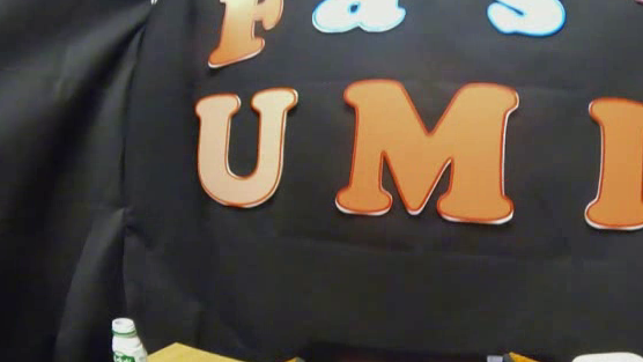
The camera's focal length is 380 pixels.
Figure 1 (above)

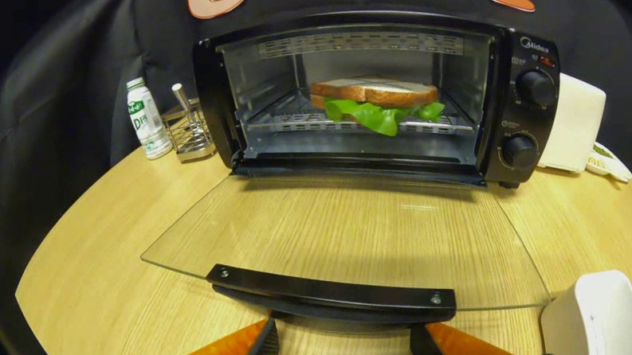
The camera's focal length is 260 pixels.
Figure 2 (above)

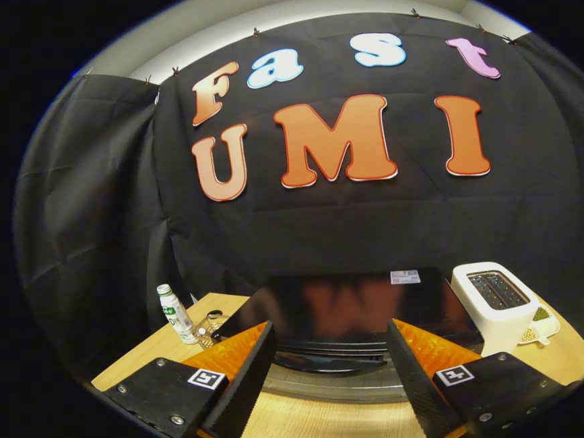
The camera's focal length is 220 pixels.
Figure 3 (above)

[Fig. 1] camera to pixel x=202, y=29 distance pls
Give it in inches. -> 36.7
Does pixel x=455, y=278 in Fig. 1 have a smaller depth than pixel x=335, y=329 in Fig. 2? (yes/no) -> no
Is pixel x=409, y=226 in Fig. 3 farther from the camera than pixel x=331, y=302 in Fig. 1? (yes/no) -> no
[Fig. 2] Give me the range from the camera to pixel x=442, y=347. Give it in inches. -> 3.3
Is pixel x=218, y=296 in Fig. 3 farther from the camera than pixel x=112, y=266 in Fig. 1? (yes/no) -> no
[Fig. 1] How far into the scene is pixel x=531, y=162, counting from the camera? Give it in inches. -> 23.8
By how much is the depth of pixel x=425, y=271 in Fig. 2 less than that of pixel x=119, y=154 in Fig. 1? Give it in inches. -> 29.9
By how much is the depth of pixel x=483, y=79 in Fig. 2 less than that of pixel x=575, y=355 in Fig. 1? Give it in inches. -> 13.3
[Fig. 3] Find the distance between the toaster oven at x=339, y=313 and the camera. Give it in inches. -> 9.7
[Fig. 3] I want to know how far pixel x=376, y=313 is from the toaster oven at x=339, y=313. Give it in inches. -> 1.8
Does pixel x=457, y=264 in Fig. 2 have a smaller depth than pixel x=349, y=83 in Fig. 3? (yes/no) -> yes
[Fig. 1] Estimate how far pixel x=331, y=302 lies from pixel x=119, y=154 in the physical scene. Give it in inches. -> 27.9
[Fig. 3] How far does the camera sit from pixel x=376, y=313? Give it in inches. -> 9.1
